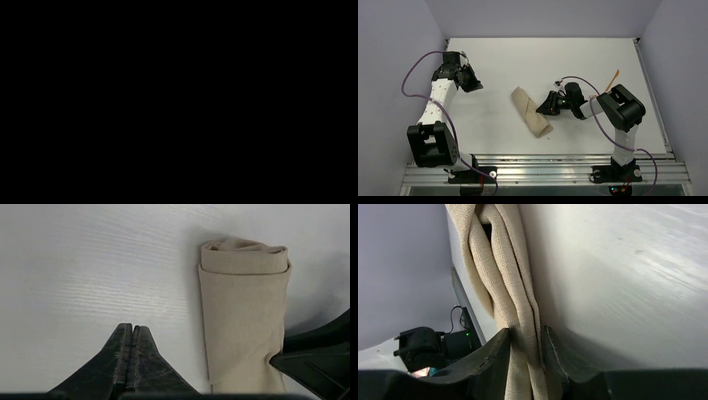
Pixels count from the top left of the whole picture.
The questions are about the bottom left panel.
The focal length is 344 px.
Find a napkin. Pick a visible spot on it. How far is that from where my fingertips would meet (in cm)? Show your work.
Where the fingertips would meet: pixel (133, 330), depth ≈ 14.9 cm
Napkin: pixel (243, 314), depth ≈ 31.6 cm
Forward = object depth − fingertip depth = 31.6 − 14.9 = 16.7 cm
Right of the fingertips ≈ 9.4 cm
Down from the fingertips ≈ 0.4 cm
Straight-line distance = √(forward² + right² + down²) = √(16.7² + 9.4² + 0.4²) = 19.2 cm
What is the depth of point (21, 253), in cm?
25.2
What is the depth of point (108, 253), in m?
0.28
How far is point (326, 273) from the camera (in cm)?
40.8
